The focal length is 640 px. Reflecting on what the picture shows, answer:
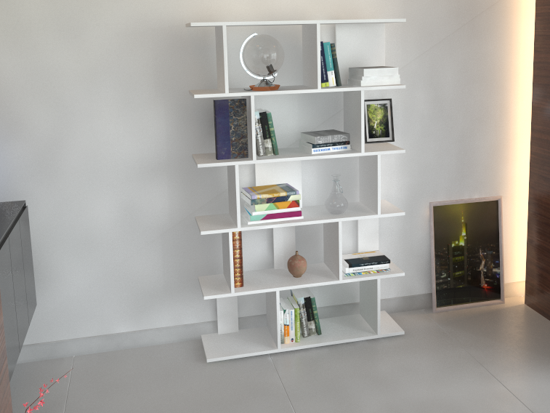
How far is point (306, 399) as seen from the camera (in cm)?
323

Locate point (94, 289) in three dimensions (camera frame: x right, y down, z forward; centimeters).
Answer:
(-101, 46, 367)

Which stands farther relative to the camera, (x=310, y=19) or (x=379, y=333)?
(x=379, y=333)

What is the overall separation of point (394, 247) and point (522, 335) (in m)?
0.88

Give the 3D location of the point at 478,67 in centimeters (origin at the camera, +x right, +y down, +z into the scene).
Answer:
(125, -85, 384)

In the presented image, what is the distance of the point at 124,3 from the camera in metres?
3.31

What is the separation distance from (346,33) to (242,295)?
165 cm

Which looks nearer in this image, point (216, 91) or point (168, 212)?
point (216, 91)

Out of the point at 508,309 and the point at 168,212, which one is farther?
the point at 508,309

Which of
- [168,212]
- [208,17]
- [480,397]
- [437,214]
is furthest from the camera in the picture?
[437,214]

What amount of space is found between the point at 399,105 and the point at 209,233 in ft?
4.50

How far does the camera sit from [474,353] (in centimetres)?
359

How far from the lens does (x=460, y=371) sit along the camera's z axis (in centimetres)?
342

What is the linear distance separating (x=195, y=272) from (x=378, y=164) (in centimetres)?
122

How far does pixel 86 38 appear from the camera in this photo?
3.32 metres

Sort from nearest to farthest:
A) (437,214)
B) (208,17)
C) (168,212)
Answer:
(208,17), (168,212), (437,214)

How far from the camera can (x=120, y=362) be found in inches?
144

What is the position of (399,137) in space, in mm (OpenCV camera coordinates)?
(752, -419, 3843)

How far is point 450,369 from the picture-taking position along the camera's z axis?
11.3 feet

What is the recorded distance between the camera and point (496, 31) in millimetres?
3811

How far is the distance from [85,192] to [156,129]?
512 millimetres

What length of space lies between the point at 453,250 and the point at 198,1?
218cm

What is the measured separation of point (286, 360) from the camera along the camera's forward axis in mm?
3600
